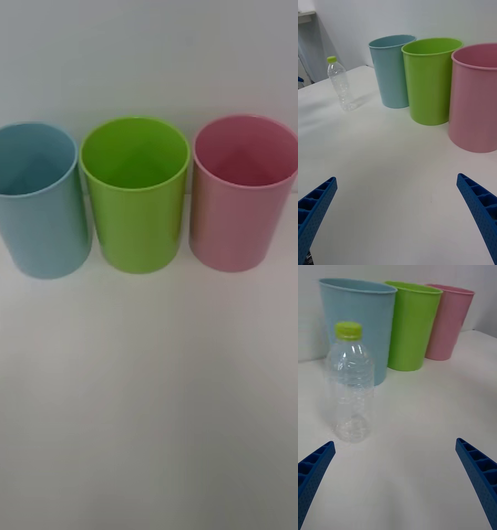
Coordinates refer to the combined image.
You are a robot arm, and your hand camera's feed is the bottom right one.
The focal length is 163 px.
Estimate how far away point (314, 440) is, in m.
0.292
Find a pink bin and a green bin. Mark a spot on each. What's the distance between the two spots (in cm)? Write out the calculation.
Pink bin: at (448, 320), depth ≈ 51.2 cm
Green bin: at (409, 325), depth ≈ 42.4 cm
Offset across the image ≈ 14.1 cm
Depth offset = 51.2 − 42.4 = 8.8 cm
Straight-line distance = √(offset across the image² + depth offset²) = √(14.1² + 8.8²) = 16.6 cm
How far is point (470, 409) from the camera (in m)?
0.407
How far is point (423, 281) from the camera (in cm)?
59.4
